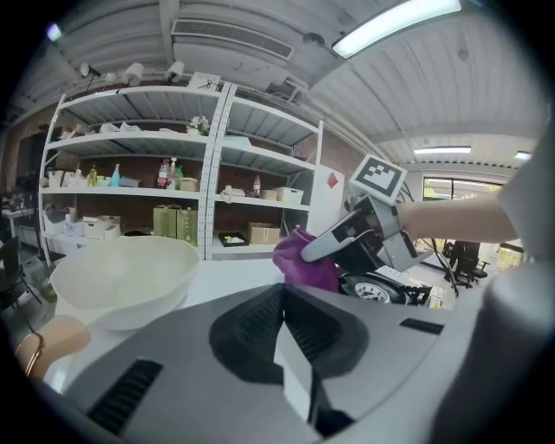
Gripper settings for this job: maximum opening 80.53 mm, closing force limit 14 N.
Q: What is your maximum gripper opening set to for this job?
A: 80.53 mm
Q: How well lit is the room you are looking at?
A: Brightly lit
Q: how far is the spot at (303, 264) from the spot at (351, 225) in real life
(Unit: m)
A: 0.09 meters
Q: For this image, determine the depth of the spot at (351, 225). (Unit: m)
A: 0.16 meters
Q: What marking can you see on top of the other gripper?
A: It has a square black-and-white marker, like a printed tag.
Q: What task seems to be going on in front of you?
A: A purple object is being handled by another gripper near a large bowl, perhaps to be placed in it.
Q: From the camera, how far is the spot at (303, 264) (m)?
A: 0.19 meters
Q: I'd like the distance from the camera to the spot at (256, 101). (Unit: m)
A: 1.47 meters
